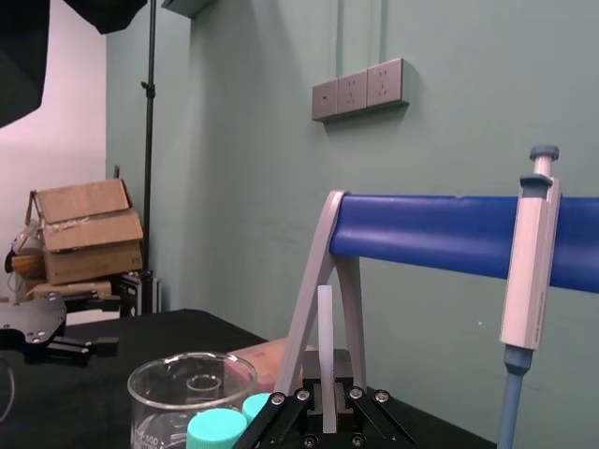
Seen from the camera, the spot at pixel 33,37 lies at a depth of 111.3 centimeters.
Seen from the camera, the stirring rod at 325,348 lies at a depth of 16.1 centimeters.
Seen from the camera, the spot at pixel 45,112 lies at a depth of 229.1 centimeters.
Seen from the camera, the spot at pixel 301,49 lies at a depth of 104.7 centimeters.
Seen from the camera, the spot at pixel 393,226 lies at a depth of 36.0 centimeters.
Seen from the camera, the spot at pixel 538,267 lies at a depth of 24.4 centimeters.
